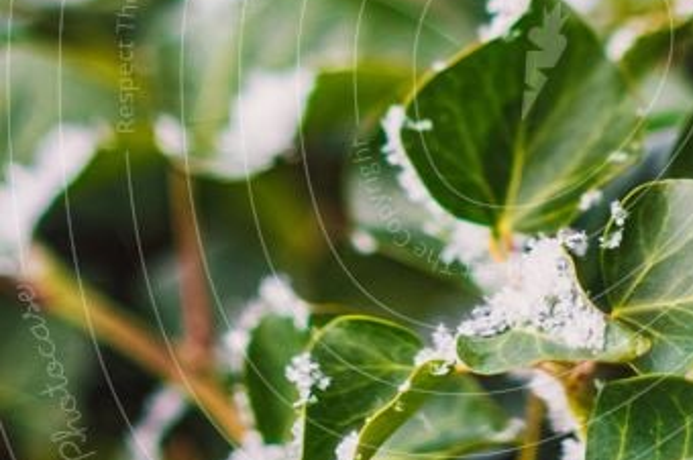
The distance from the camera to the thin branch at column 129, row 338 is 29 centimetres.
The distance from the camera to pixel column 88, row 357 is 30 centimetres.
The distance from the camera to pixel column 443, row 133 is 23 centimetres.
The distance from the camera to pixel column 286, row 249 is 30 centimetres.
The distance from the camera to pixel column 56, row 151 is 29 centimetres.
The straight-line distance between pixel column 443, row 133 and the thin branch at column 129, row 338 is 8 centimetres.
